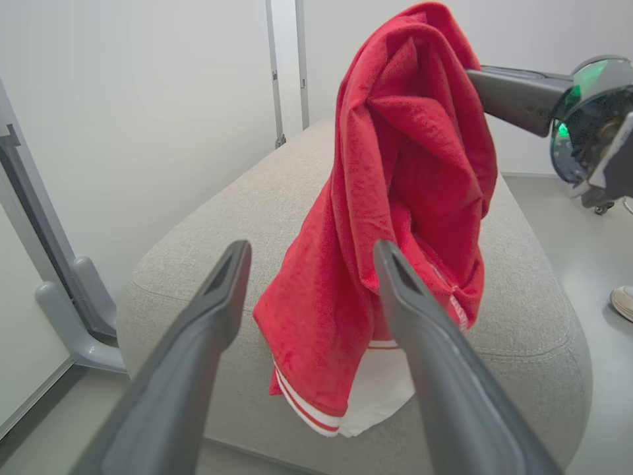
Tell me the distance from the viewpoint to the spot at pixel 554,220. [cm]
Somewhere near 110.3 cm.
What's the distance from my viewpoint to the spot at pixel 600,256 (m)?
0.914 m from the camera.
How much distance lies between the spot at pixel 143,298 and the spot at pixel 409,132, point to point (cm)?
Estimated: 37.1 cm.
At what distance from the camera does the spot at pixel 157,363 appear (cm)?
Estimated at 6.6 cm.
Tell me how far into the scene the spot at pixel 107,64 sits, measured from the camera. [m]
Its depth is about 0.620 m.
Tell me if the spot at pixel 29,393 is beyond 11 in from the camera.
yep
